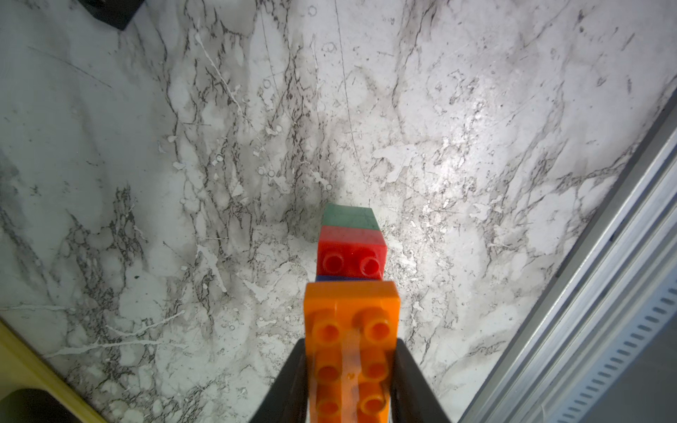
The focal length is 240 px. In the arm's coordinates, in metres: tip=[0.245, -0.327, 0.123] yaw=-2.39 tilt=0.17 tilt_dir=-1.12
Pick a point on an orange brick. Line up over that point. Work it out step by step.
Orange brick: at (351, 312)
Where the gripper would land: (346, 349)
Gap right in the picture ≈ 0.001 m
Gap up in the picture ≈ 0.025 m
Picture right, in the arm's axes = (cos(yaw), sin(yaw)) = (cos(-2.39), sin(-2.39)) = (-0.731, -0.683)
Picture up, in the arm's axes = (-sin(yaw), cos(yaw)) = (0.683, -0.731)
Move = gap right × picture right + gap up × picture up = 0.001 × (-0.731, -0.683) + 0.025 × (0.683, -0.731) = (0.016, -0.019) m
New position = tip + move = (0.245, -0.327) + (0.016, -0.019) = (0.261, -0.346) m
Distance to move = √(0.016² + (-0.019)²) = 0.025 m
Lined up to begin with (within 0.02 m)? 0.025 ≥ 0.02, so no
